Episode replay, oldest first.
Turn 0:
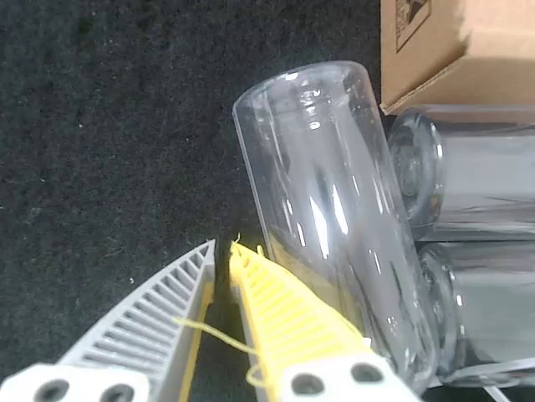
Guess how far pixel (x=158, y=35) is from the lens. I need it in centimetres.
13.9cm.
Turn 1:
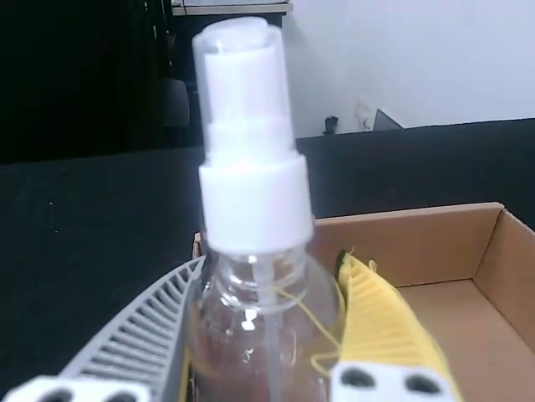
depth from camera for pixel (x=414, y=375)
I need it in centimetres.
7.4cm.
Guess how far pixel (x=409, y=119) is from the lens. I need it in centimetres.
120.8cm.
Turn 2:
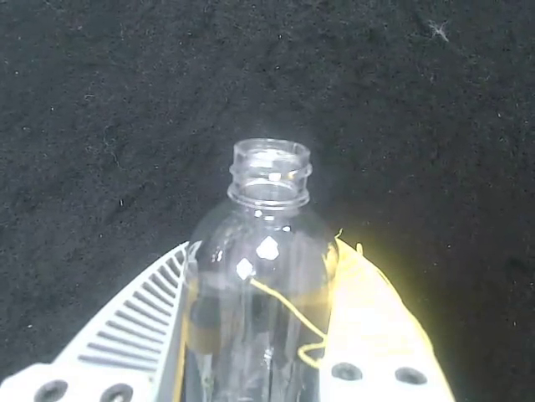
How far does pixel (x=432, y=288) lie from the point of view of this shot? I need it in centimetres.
19.4cm.
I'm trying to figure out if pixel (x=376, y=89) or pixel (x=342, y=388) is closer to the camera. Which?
Pixel (x=342, y=388).
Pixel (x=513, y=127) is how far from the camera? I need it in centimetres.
21.5cm.
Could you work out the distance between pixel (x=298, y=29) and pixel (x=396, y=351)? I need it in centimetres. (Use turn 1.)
171.8cm.
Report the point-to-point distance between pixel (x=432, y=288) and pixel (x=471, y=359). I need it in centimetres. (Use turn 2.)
3.8cm.
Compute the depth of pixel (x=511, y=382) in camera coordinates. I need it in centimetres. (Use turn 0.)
11.8cm.
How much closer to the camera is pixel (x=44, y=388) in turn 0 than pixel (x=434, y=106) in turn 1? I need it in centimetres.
100.7cm.
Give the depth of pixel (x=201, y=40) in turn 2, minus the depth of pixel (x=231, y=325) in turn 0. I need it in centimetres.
8.6cm.
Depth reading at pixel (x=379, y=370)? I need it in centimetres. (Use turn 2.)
7.5cm.
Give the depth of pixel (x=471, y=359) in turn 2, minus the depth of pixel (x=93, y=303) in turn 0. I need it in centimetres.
5.7cm.
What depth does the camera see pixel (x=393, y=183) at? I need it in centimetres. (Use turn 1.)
33.1cm.
